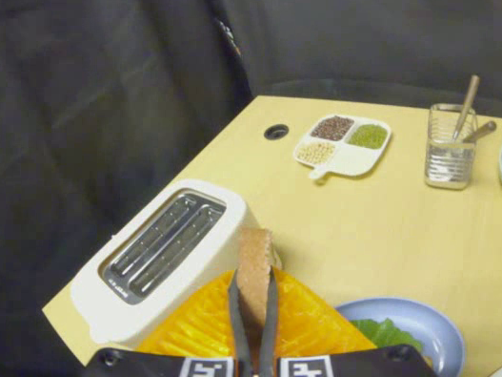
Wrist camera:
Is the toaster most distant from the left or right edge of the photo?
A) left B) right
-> B
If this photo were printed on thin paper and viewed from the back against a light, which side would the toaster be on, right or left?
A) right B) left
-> A
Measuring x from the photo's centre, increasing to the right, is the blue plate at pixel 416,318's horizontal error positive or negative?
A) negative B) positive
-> B
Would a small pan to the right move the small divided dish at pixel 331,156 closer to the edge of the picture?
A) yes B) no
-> B
